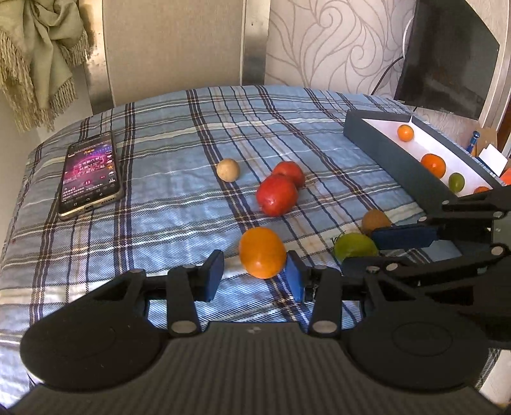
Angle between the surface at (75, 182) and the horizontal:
1°
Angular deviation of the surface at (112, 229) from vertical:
90°
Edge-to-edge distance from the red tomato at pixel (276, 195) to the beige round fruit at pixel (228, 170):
40 mm
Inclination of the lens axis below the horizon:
45°
